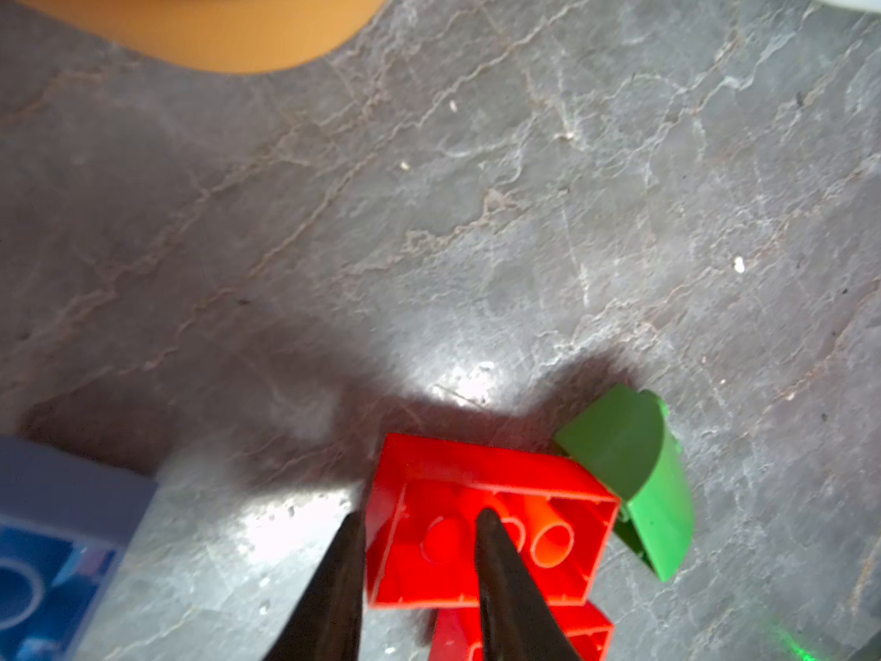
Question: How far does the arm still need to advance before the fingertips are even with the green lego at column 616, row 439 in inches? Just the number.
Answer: 0.9

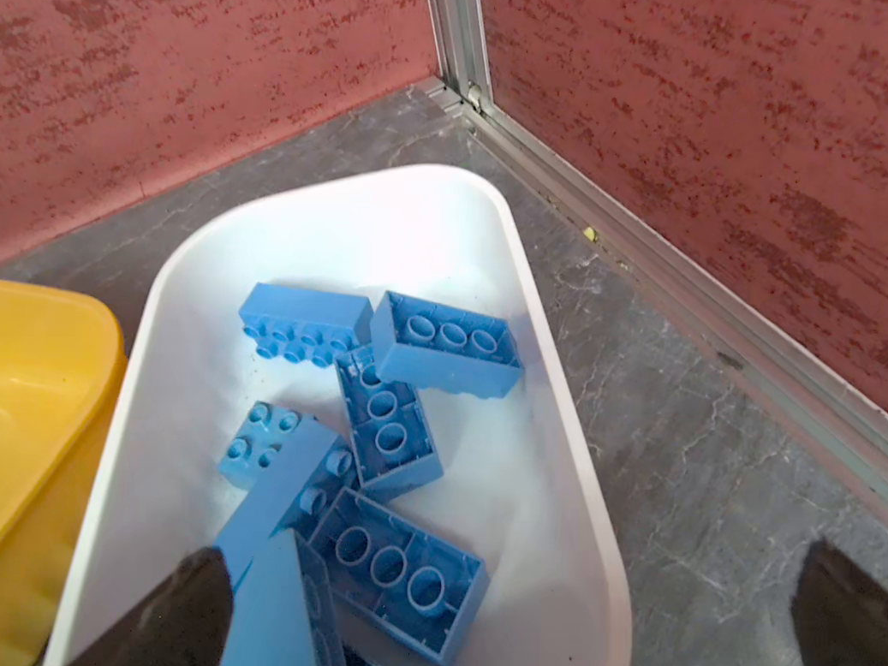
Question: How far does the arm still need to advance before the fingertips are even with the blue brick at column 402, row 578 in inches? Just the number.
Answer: 2.8

